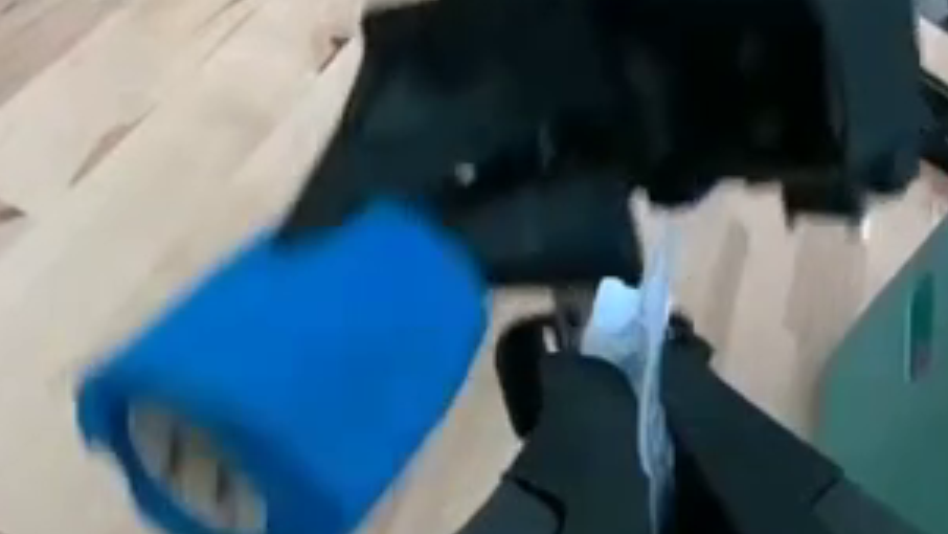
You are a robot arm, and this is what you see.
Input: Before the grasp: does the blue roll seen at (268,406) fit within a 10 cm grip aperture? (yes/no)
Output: yes
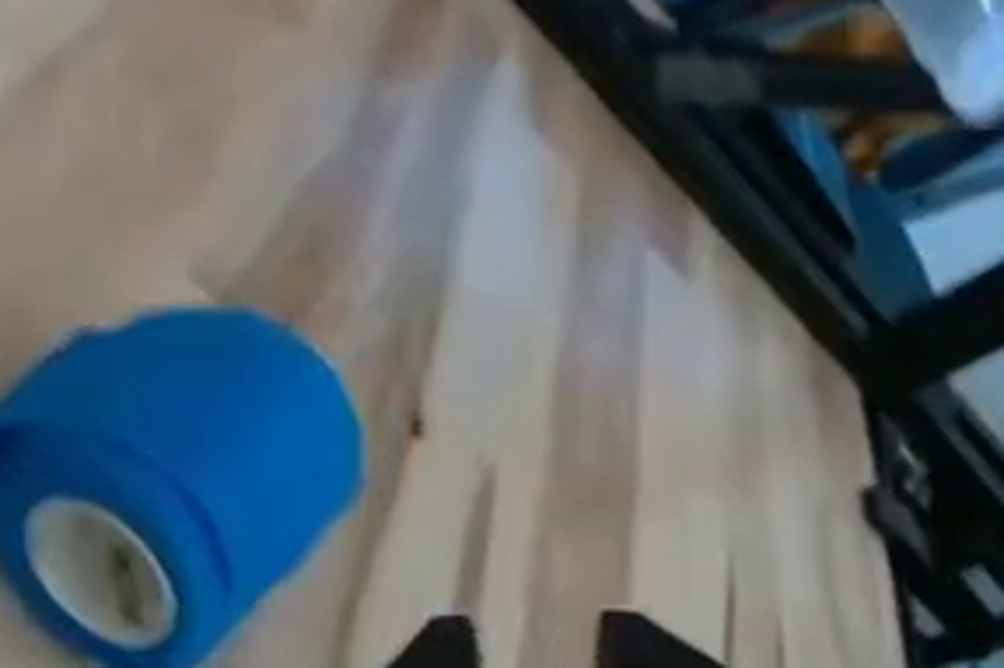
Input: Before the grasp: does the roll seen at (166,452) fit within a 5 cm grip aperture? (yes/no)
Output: no
